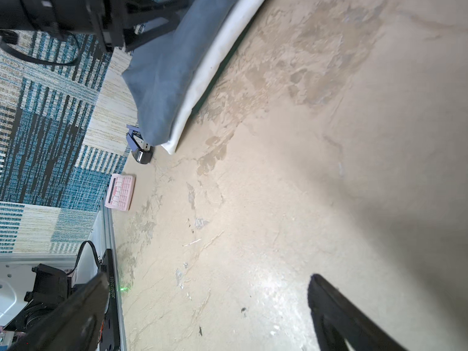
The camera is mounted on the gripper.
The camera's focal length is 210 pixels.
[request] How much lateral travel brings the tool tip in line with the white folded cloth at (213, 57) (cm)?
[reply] Right by 1.0 cm
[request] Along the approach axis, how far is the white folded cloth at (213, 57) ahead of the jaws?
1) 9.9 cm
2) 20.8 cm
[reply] 2
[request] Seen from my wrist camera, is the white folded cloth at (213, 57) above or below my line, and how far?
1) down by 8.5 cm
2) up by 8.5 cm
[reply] 2
